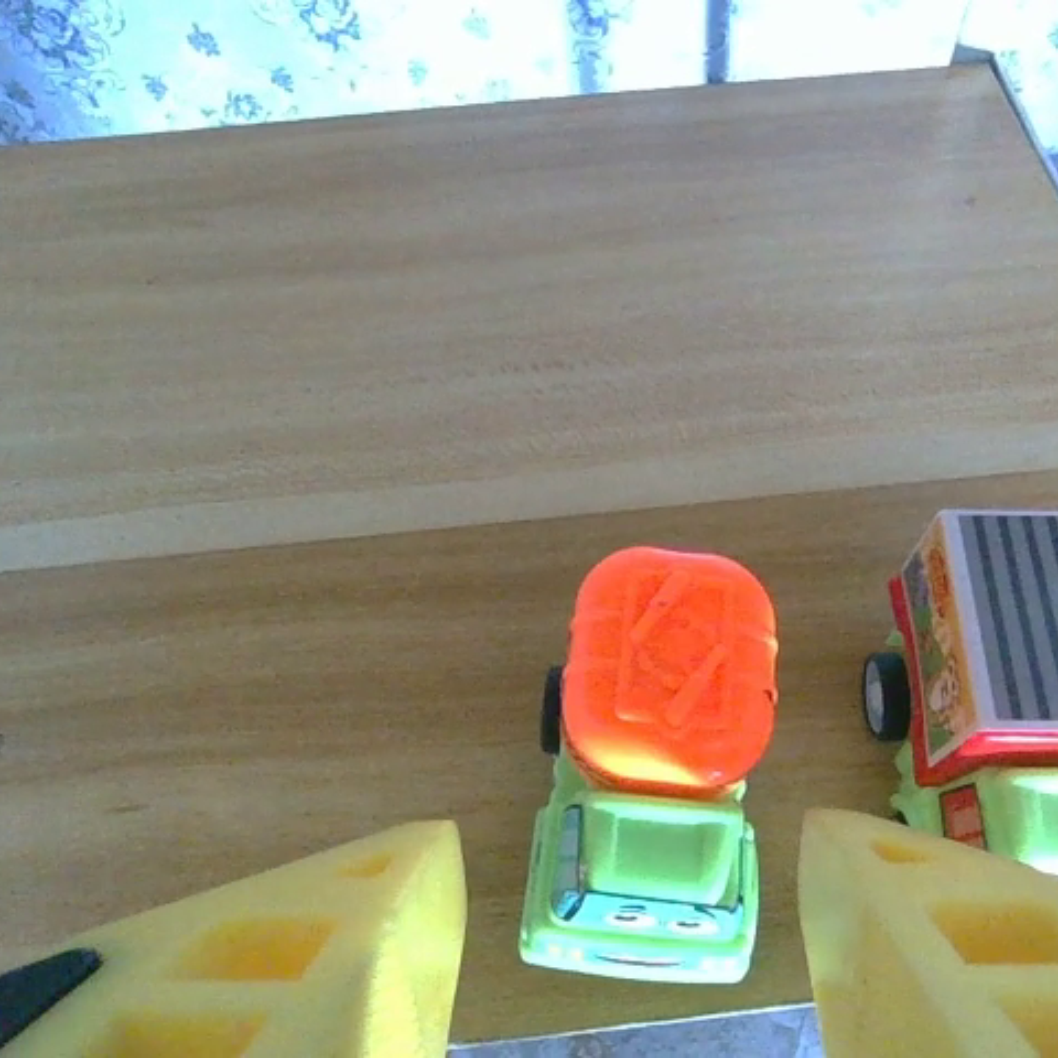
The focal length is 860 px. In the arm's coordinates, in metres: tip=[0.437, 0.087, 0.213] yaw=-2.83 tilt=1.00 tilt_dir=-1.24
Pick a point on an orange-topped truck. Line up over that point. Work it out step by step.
Orange-topped truck: at (660, 699)
Going straight down, the gripper lands at: (632, 859)
Error right in the image ≈ 0.004 m
Error up in the image ≈ 0.016 m
Image right, in the arm's axes = (cos(yaw), sin(yaw)) = (cos(-2.83), sin(-2.83)) = (-0.952, -0.307)
Image up, in the arm's axes = (-sin(yaw), cos(yaw)) = (0.307, -0.952)
Move = error right · image right + error up · image up = 0.004 · (-0.952, -0.307) + 0.016 · (0.307, -0.952) = (0.001, -0.016) m
New position = tip + move = (0.437, 0.087) + (0.001, -0.016) = (0.438, 0.071) m
Distance to move = √(0.001² + (-0.016)²) = 0.016 m
Lined up to begin with (within 0.02 m)? 0.016 < 0.02, so yes
